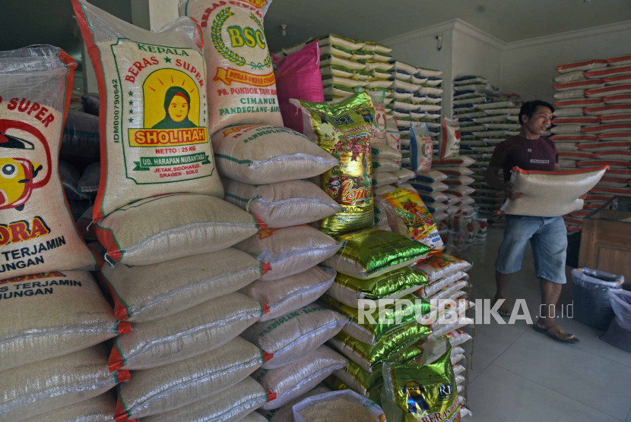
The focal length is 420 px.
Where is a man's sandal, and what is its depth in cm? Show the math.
Pixel: (556, 334)
Opposite edges: (532, 325), (579, 341)
Size in the image = sqrt((579 - 532)^2 + (341 - 325)^2) = 50 px
Actual size: about 30.2 cm
Depth = focal length * actual size / size in the image = 420 * 30.2 / 50 = 253.7 cm
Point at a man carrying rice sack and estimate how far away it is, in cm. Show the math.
Pixel: (530, 225)
Opposite edges: (523, 105), (539, 330)
Size in the image = sqrt((539 - 523)^2 + (330 - 105)^2) = 226 px
Actual size: about 148.1 cm
Depth = focal length * actual size / size in the image = 420 * 148.1 / 226 = 275.2 cm
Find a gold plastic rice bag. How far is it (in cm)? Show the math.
Pixel: (353, 156)
Opposite edges: (337, 103), (353, 229)
Size in the image = sqrt((353 - 337)^2 + (229 - 103)^2) = 127 px
Actual size: about 55.8 cm
Depth = focal length * actual size / size in the image = 420 * 55.8 / 127 = 184.5 cm
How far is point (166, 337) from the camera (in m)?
1.313
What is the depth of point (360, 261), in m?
1.656
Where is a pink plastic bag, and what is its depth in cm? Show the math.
Pixel: (298, 83)
Opposite edges: (290, 127), (307, 44)
Size in the image = sqrt((307 - 290)^2 + (127 - 44)^2) = 85 px
Actual size: about 42.9 cm
Depth = focal length * actual size / size in the image = 420 * 42.9 / 85 = 212.0 cm
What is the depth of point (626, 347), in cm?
246.0
